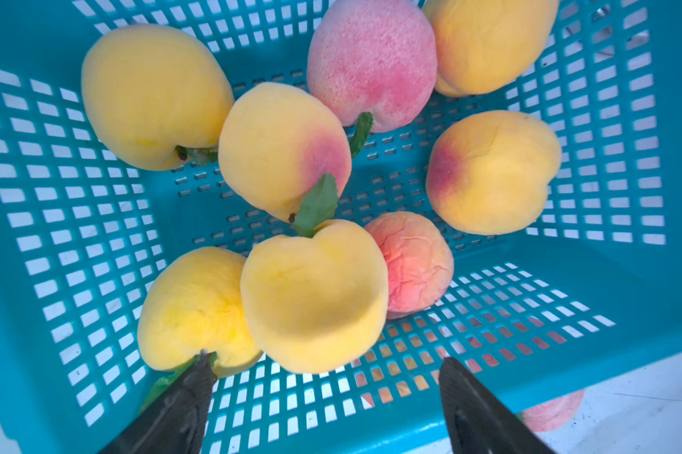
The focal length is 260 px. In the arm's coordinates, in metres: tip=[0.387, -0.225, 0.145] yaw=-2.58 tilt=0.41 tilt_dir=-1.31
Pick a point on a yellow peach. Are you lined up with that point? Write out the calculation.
Yellow peach: at (312, 298)
Going straight down, the gripper lands at: (312, 343)
Error right in the picture: about 0.000 m
Error up in the picture: about 0.019 m
Picture right, in the arm's axes = (cos(yaw), sin(yaw)) = (cos(-2.58), sin(-2.58)) = (-0.846, -0.533)
Picture up, in the arm's axes = (-sin(yaw), cos(yaw)) = (0.533, -0.846)
Move = error right * picture right + error up * picture up = 0.000 * (-0.846, -0.533) + 0.019 * (0.533, -0.846) = (0.010, -0.016) m
Target = tip + move = (0.387, -0.225) + (0.010, -0.016) = (0.397, -0.241) m
Distance to move = sqrt(0.010^2 + (-0.016)^2) = 0.019 m
Lined up (within 0.02 m)? 0.019 < 0.02, so yes
